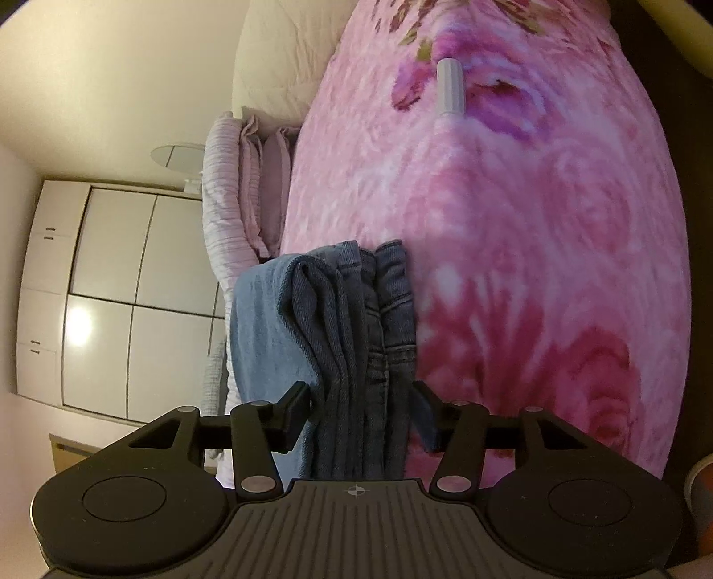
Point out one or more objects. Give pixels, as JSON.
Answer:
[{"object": "jeans", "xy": [357, 339]}, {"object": "blanket", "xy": [511, 223]}, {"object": "small pale cylinder", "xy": [451, 89]}]

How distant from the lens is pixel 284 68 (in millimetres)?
597

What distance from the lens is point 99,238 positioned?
1648 mm

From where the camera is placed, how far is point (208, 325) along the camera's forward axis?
195.4 cm

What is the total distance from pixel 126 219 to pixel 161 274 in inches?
18.16

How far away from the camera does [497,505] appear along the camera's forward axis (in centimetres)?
5.0

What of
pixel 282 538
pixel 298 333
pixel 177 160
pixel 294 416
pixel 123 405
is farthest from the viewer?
pixel 123 405

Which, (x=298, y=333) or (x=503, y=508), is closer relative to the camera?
(x=503, y=508)

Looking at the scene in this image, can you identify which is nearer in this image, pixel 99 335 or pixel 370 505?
pixel 370 505

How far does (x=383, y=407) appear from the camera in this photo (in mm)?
142

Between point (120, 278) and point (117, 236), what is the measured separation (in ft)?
0.914

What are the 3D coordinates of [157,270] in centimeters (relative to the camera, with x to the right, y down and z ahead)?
(-127.4, -24.7, 181.2)

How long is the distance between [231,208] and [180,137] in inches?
30.59

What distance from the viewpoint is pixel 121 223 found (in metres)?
1.701

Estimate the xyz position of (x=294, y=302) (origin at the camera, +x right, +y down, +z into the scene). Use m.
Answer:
(-0.027, -0.003, 0.140)

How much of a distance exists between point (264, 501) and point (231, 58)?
1.083m

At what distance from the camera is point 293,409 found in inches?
4.38

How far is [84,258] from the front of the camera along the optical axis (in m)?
1.619
